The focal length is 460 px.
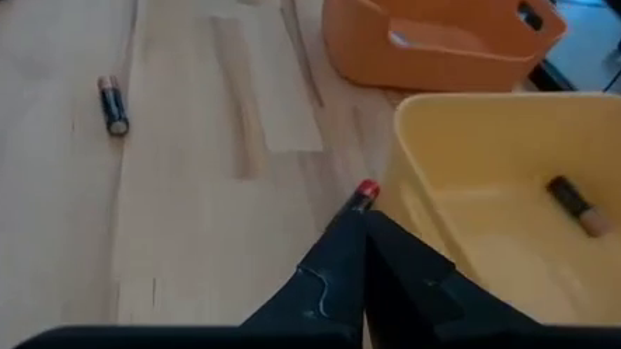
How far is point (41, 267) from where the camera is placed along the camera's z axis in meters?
0.224

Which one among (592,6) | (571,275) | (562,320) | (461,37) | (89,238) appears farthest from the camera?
(592,6)

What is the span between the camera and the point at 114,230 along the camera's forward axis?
24.6 centimetres

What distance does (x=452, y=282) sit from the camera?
0.228ft

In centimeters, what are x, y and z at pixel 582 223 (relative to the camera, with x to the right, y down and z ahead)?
(19.3, 3.5, 32.3)

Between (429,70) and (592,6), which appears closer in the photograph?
(429,70)

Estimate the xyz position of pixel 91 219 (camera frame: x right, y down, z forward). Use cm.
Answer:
(-11.8, 2.4, 24.7)

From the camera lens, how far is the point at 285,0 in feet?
1.525

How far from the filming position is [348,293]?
0.219 ft

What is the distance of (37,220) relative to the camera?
9.44 inches

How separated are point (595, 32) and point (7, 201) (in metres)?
3.326

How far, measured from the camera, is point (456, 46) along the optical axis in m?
0.471

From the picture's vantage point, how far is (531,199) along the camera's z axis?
0.332m

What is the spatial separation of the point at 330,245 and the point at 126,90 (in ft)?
0.930

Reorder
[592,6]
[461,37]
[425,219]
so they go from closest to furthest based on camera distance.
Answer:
1. [425,219]
2. [461,37]
3. [592,6]

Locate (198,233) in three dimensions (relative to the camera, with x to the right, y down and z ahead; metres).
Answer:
(-0.062, 0.033, 0.257)

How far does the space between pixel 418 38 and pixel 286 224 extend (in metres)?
0.287

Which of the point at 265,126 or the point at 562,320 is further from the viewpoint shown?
the point at 265,126

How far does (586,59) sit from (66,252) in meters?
2.887

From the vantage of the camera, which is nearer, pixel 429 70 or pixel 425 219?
pixel 425 219

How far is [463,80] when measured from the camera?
0.390m

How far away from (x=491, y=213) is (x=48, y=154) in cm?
28.6

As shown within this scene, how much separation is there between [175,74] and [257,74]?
0.209ft
